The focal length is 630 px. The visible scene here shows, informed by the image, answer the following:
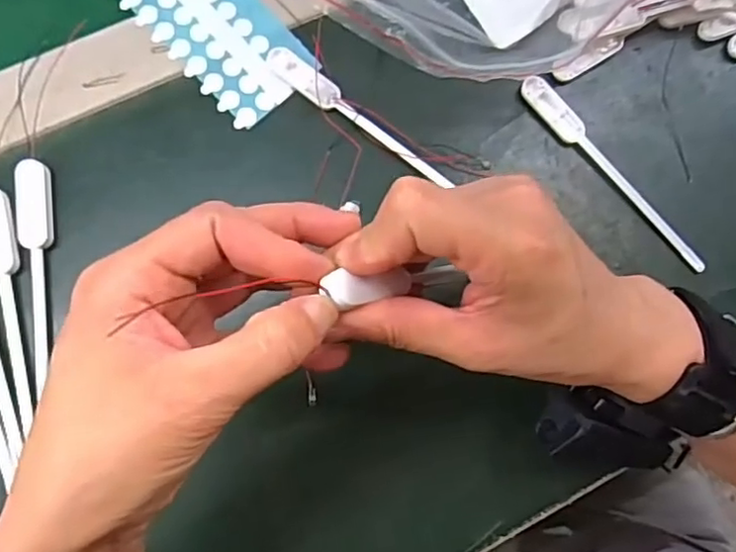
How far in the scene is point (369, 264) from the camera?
0.22 metres

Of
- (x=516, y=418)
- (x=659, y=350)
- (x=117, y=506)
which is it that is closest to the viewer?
(x=117, y=506)

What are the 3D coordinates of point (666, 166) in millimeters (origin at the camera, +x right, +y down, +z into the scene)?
(173, -63, 358)

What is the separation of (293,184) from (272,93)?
0.05 metres

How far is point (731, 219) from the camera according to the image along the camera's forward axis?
353 millimetres

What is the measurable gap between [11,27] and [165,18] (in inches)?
3.21

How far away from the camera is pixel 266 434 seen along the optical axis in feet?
1.11

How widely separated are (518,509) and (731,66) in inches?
11.27

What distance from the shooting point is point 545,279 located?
0.21 metres

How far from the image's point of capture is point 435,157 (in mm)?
353

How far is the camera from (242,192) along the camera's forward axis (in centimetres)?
35.0

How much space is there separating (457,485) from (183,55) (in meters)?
0.28

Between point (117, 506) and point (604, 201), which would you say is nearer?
point (117, 506)

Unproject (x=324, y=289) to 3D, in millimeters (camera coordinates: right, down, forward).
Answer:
(-15, 5, 224)

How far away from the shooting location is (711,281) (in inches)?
13.67

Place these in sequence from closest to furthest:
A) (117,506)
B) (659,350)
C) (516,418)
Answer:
(117,506) → (659,350) → (516,418)

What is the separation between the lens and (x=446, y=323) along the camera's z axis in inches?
9.09

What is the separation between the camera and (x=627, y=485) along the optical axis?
1.603 feet

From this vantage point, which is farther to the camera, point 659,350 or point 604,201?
point 604,201

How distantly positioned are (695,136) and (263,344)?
0.961 ft

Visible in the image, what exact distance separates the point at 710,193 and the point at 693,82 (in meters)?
0.07

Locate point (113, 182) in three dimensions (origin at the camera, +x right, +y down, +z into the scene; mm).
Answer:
(-134, -49, 345)

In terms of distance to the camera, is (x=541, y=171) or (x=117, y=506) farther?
(x=541, y=171)
